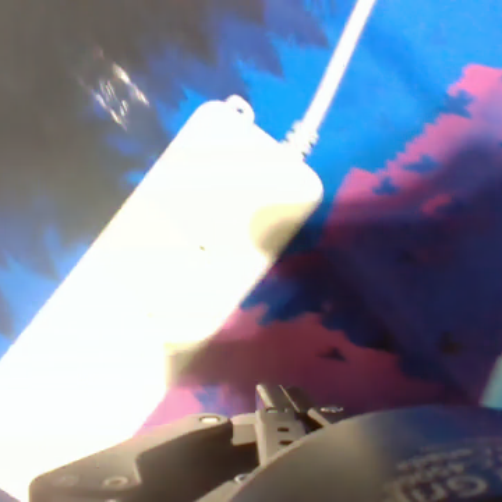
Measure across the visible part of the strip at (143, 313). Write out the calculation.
Real span ≈ 7.5 cm
Opposite edges: (79, 262), (189, 349)
Span in the image = √((189 - 79)² + (349 - 262)²) = 140 px
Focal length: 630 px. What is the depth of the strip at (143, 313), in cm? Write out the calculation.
Distance from the camera = focal length · real span / span in the image = 630 · 7.5 / 140 = 33.8 cm
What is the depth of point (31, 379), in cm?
34.1
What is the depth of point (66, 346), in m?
0.34
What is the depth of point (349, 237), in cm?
32.8
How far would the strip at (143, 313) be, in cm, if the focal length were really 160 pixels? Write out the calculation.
Distance from the camera = focal length · real span / span in the image = 160 · 7.5 / 140 = 8.6 cm
